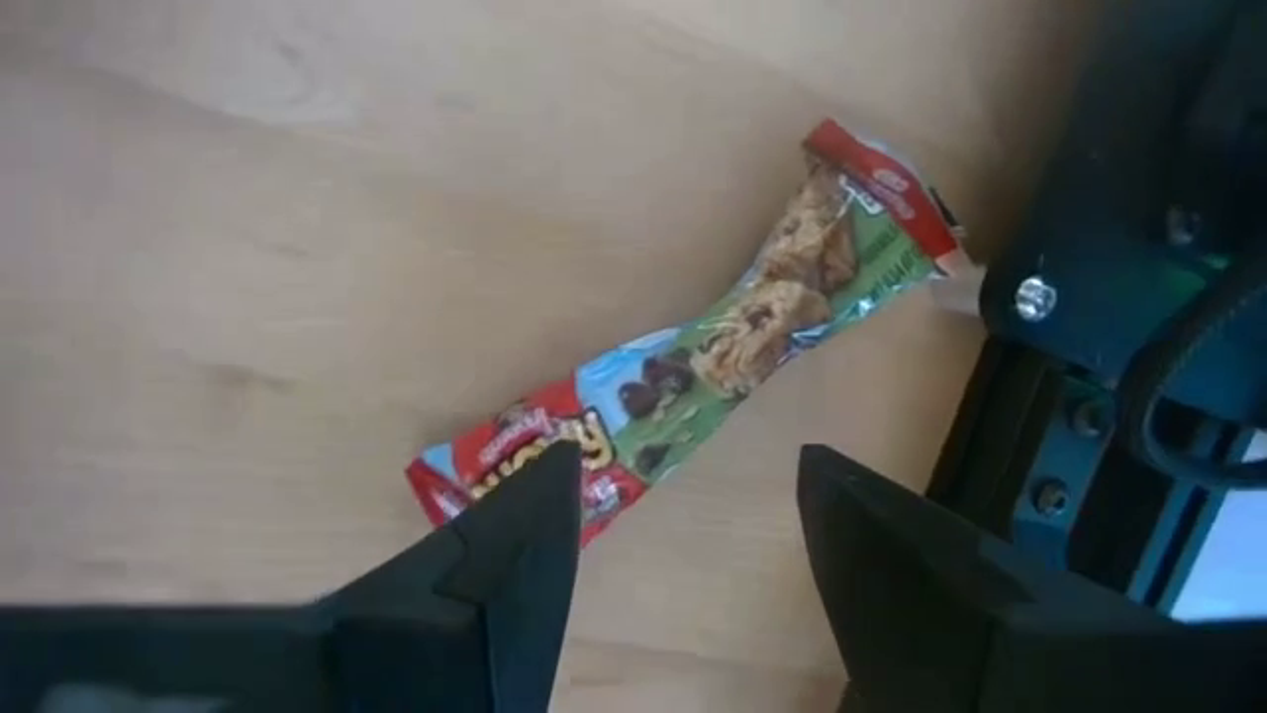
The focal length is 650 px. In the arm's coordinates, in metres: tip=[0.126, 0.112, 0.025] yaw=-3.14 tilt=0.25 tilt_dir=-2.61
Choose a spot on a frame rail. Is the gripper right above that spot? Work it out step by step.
Frame rail: pixel (1050, 496)
Going straight down, the gripper lands at: (658, 420)
Gap right in the image ≈ 0.083 m
Gap up in the image ≈ -0.017 m
Image right, in the arm's axes = (cos(yaw), sin(yaw)) = (cos(-3.14), sin(-3.14)) = (-1.000, -0.002)
Image up, in the arm's axes = (-sin(yaw), cos(yaw)) = (0.002, -1.000)
Move = gap right · image right + gap up · image up = 0.083 · (-1.000, -0.002) + (-0.017) · (0.002, -1.000) = (-0.083, 0.017) m
New position = tip + move = (0.126, 0.112) + (-0.083, 0.017) = (0.043, 0.129) m
Length of the move = √((-0.083)² + 0.017²) = 0.085 m
Lined up (within 0.02 m)? 0.085 ≥ 0.02, so no
